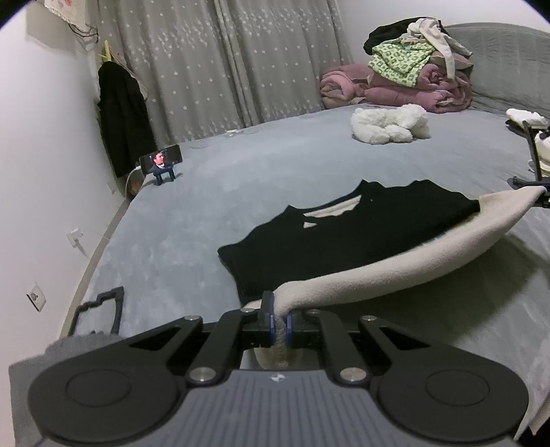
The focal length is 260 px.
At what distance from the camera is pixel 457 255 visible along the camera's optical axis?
0.463 ft

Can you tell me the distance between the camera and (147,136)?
1.906 meters

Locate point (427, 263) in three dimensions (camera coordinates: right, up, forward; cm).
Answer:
(9.3, -1.5, 13.9)

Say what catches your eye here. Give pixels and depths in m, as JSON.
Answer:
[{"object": "fluffy white garment", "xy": [388, 124], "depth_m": 0.750}, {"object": "stand", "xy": [163, 171], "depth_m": 0.855}, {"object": "grey bed", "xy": [206, 213], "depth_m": 0.514}]

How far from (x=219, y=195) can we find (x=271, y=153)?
336 millimetres

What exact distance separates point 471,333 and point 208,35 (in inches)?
107.65

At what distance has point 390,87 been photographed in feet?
4.376

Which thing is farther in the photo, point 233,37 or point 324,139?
point 233,37

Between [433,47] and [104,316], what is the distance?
1.853m

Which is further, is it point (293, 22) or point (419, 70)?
point (293, 22)

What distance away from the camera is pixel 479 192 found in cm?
38.5

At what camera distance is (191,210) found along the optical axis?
541 millimetres

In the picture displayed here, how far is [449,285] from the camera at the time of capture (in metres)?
0.239

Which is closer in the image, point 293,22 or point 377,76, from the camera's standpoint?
point 377,76

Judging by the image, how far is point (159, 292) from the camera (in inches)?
12.67

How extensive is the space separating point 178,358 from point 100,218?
194.6 cm

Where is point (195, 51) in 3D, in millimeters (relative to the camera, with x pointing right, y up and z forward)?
(-774, 1771, 1855)

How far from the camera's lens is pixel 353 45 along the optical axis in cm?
221.1
